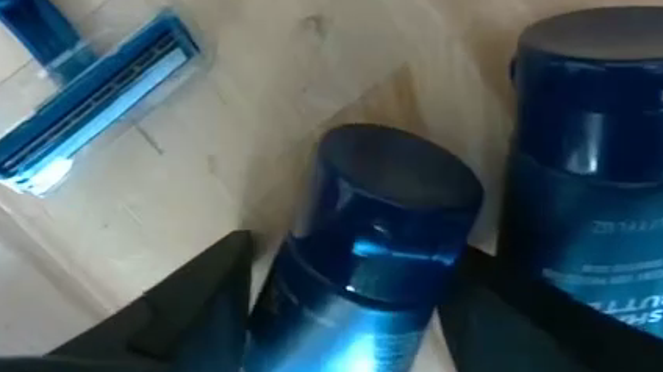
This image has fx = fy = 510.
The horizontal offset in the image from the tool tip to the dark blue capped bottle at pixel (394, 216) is 0.4 centimetres to the right.
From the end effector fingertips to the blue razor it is 6.1 centimetres.
